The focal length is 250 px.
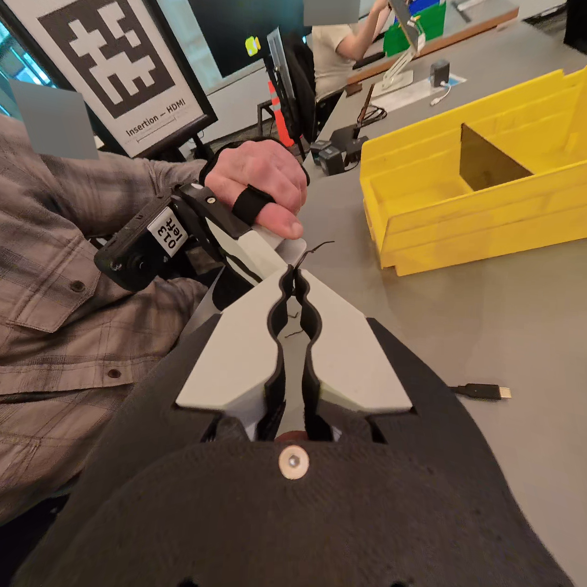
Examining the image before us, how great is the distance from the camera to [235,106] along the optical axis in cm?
460.2

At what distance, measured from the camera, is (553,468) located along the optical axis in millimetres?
166

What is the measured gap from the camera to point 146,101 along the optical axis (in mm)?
525

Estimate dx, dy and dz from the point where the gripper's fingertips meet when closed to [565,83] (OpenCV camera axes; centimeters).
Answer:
(34.2, -25.0, 15.8)

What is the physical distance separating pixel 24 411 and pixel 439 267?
1.462 ft

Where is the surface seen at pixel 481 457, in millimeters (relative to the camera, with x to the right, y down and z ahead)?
(41, 36, 54)

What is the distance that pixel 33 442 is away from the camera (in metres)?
0.222

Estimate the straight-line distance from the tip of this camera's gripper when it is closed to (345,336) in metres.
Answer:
0.075

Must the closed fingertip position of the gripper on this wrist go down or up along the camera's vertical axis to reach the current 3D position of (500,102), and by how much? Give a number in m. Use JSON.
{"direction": "up", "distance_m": 0.240}

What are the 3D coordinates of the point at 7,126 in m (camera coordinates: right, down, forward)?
(-0.337, -0.196, 0.290)

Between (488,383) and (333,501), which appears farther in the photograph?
(488,383)

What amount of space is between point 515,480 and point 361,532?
208 mm

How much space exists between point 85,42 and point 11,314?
1.742 feet

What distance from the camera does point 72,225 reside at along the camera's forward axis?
308 millimetres

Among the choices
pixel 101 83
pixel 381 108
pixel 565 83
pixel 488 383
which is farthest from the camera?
pixel 381 108

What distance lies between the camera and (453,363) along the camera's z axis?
22.9 cm

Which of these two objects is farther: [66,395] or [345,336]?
[66,395]

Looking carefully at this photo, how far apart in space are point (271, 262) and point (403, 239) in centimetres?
16.7

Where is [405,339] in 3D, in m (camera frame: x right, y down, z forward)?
(0.119, 0.049, 0.260)

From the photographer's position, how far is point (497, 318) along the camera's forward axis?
0.242 metres

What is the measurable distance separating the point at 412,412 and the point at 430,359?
20.6cm

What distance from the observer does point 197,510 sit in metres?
0.043

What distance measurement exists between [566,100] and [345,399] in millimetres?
510

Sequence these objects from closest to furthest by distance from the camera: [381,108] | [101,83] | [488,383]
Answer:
1. [488,383]
2. [101,83]
3. [381,108]

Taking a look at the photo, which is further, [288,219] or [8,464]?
[8,464]

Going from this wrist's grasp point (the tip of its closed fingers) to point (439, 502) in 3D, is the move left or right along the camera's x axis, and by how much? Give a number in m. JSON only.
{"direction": "right", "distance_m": 0.026}

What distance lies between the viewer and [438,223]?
0.809 feet
